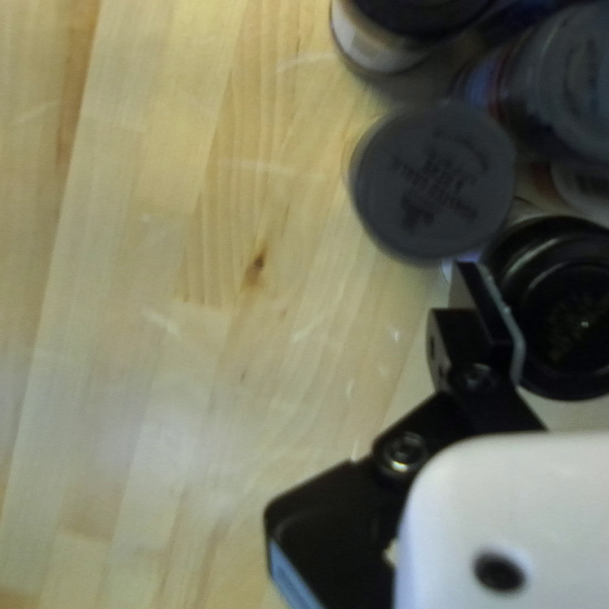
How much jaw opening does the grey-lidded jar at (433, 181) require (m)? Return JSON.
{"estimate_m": 0.043}
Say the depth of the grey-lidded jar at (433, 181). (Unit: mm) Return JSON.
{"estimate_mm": 152}
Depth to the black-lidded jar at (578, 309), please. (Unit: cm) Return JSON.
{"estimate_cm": 15.4}
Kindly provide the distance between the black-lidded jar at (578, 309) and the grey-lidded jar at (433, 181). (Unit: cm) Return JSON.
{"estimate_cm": 5.0}
